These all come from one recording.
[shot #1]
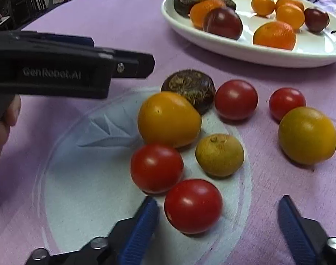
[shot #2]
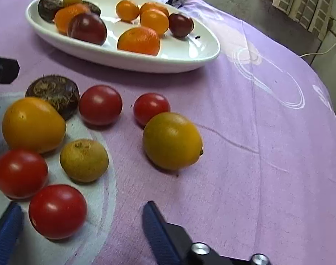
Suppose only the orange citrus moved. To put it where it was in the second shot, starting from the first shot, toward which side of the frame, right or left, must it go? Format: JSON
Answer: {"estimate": "left"}
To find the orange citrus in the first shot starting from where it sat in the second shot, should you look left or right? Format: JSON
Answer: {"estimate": "right"}
